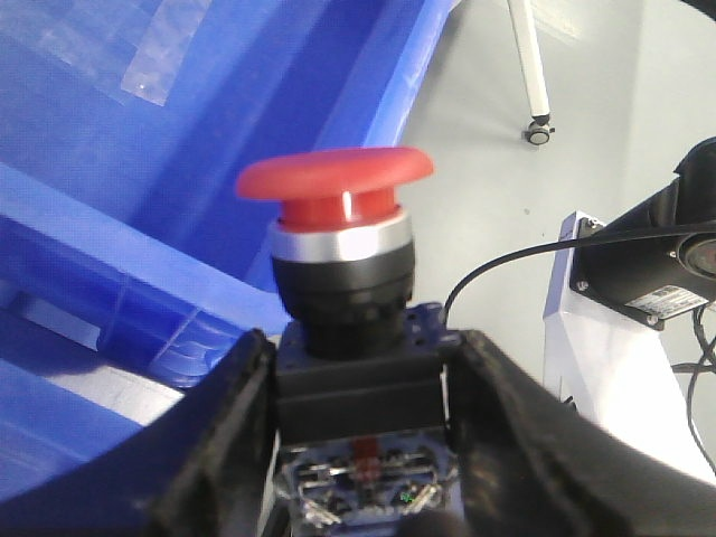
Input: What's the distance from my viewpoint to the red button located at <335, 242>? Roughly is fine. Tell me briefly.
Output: Looks like 98 mm.
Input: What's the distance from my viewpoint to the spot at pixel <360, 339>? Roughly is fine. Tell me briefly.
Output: Looks like 104 mm.
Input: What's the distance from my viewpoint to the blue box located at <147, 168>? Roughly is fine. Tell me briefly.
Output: Looks like 342 mm.
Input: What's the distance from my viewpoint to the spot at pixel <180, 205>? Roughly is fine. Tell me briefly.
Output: Looks like 345 mm.
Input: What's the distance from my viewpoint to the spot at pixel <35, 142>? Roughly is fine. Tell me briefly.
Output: Looks like 313 mm.
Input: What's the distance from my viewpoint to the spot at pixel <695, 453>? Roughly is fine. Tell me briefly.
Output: Looks like 378 mm.
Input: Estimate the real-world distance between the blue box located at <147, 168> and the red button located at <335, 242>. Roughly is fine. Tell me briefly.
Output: My estimate is 279 mm.
